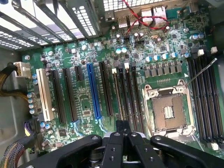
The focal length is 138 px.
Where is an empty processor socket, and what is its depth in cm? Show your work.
Position in the image: (168, 112)
Endpoints: (166, 96), (171, 129)
Span in the image = √((171 − 166)² + (129 − 96)²) = 33 px
Real span ≈ 5.6 cm
Distance from the camera = focal length × real span ÷ span in the image = 138 × 5.6 ÷ 33 = 23.4 cm
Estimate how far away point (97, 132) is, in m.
0.234
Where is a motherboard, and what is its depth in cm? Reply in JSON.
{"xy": [87, 101], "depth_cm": 23.4}
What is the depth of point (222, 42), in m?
0.207
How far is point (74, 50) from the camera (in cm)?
23.0
